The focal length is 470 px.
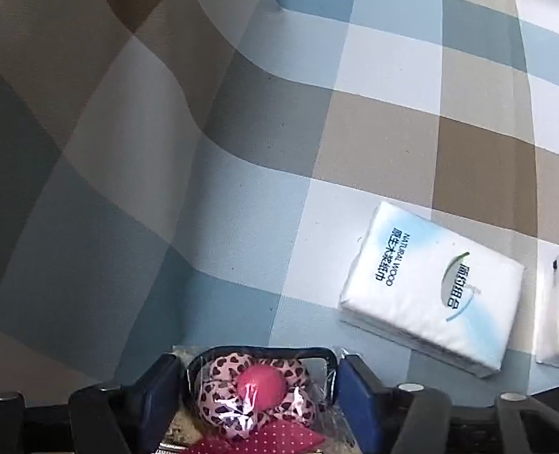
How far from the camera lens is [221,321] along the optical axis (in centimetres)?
20.2

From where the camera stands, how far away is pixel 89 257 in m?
0.161

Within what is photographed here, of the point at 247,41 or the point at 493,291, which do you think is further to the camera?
the point at 247,41

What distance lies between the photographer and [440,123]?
256 millimetres

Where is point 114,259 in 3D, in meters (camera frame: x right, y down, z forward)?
(-0.063, 0.012, 0.172)

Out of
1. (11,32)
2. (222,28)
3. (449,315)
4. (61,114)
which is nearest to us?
(11,32)

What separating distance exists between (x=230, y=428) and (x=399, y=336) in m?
0.092

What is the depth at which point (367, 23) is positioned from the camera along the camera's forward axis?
288mm

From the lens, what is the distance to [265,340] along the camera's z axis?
20.0 cm

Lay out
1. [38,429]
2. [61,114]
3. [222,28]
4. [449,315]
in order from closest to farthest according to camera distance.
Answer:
[38,429]
[61,114]
[449,315]
[222,28]

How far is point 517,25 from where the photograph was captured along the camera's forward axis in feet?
0.980

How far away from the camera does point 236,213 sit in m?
0.224

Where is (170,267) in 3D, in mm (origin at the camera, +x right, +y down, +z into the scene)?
(-46, 17, 197)

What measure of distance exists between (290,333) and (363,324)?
0.105 feet

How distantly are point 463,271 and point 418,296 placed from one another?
24 millimetres

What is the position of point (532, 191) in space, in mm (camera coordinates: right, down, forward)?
(143, -22, 239)

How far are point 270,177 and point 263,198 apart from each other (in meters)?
0.013

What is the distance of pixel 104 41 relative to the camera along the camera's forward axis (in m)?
0.161

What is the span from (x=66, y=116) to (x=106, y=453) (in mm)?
118

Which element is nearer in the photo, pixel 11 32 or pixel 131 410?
pixel 131 410

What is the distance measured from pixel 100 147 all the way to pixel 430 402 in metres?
0.140

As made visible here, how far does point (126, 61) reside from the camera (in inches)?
6.84

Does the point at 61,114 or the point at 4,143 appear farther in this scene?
the point at 61,114
